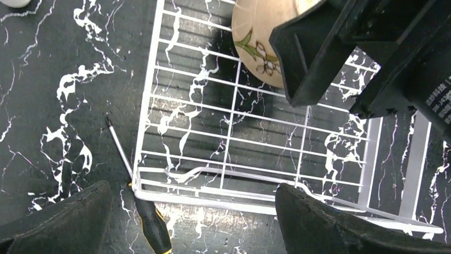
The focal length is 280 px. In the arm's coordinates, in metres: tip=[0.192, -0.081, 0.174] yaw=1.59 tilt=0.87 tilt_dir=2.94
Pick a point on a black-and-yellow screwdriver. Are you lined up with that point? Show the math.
Black-and-yellow screwdriver: at (153, 224)
Going straight down, the gripper lands at: (158, 167)
Gap right in the picture ≈ -0.008 m
Gap up in the picture ≈ -0.056 m
Picture right, in the arm's axes = (cos(yaw), sin(yaw)) = (cos(1.59), sin(1.59)) = (-0.019, 1.000)
Picture up, in the arm's axes = (-sin(yaw), cos(yaw)) = (-1.000, -0.019)
Move = gap right × picture right + gap up × picture up = -0.008 × (-0.019, 1.000) + (-0.056) × (-1.000, -0.019) = (0.056, -0.007) m
Target = tip + move = (0.192, -0.081) + (0.056, -0.007) = (0.248, -0.088) m
Length of the move = √(0.056² + (-0.007)²) = 0.056 m
Lined up (within 0.02 m)? 0.056 ≥ 0.02, so no
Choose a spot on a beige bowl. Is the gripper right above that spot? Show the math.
Beige bowl: at (259, 15)
Going straight down, the gripper lands at: (158, 167)
Gap right in the picture ≈ 0.078 m
Gap up in the picture ≈ 0.137 m
Picture right, in the arm's axes = (cos(yaw), sin(yaw)) = (cos(1.59), sin(1.59)) = (-0.019, 1.000)
Picture up, in the arm's axes = (-sin(yaw), cos(yaw)) = (-1.000, -0.019)
Move = gap right × picture right + gap up × picture up = 0.078 × (-0.019, 1.000) + 0.137 × (-1.000, -0.019) = (-0.138, 0.075) m
Target = tip + move = (0.192, -0.081) + (-0.138, 0.075) = (0.054, -0.006) m
Length of the move = √((-0.138)² + 0.075²) = 0.157 m
Lined up (within 0.02 m)? 0.157 ≥ 0.02, so no
